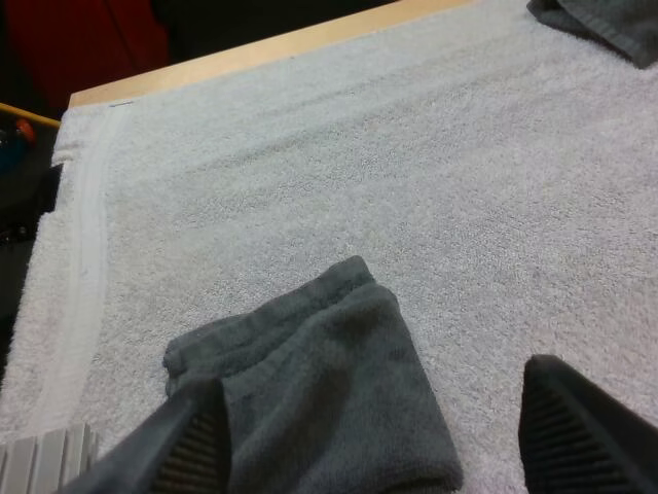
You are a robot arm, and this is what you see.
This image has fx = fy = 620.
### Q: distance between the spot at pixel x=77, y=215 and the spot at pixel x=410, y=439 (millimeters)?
303 millimeters

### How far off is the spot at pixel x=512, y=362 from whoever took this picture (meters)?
0.313 meters

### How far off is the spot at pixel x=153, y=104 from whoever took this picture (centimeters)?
53.2 centimeters

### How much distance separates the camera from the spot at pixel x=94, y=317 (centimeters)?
38.1 centimeters

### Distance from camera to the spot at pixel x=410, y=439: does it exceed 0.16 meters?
Yep

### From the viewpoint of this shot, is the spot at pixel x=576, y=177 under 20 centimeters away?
Nope

